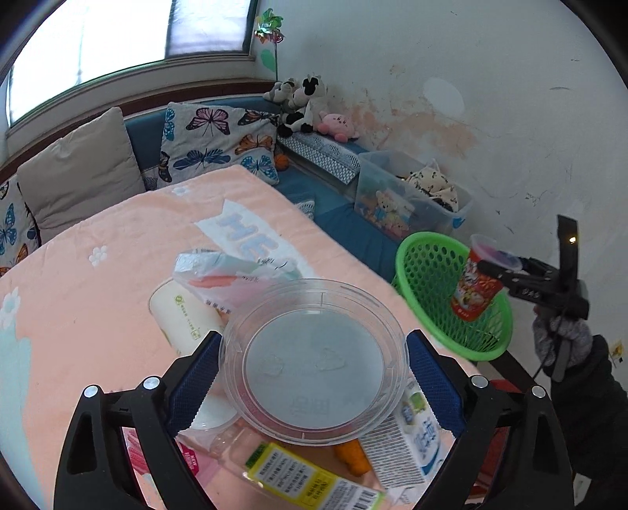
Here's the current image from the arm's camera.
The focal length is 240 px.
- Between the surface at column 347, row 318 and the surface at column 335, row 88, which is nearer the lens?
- the surface at column 347, row 318
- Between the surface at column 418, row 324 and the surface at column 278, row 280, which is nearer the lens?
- the surface at column 278, row 280
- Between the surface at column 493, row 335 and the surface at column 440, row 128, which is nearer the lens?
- the surface at column 493, row 335
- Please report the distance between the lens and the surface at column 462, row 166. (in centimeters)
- 79.4 centimeters
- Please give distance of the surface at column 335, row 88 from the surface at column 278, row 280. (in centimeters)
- 130.2 centimeters
